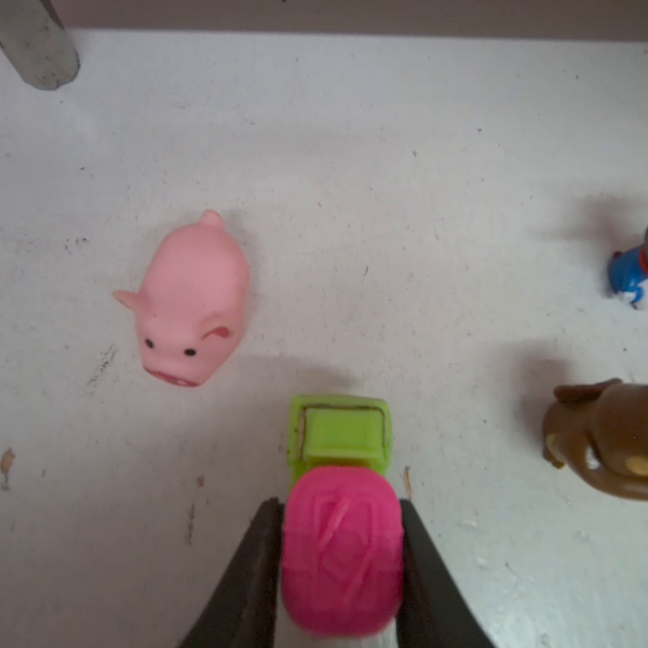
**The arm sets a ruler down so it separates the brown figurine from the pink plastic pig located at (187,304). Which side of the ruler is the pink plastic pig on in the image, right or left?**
Left.

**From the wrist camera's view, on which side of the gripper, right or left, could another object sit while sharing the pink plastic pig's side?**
Left.

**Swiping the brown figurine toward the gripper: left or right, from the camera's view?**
Left.

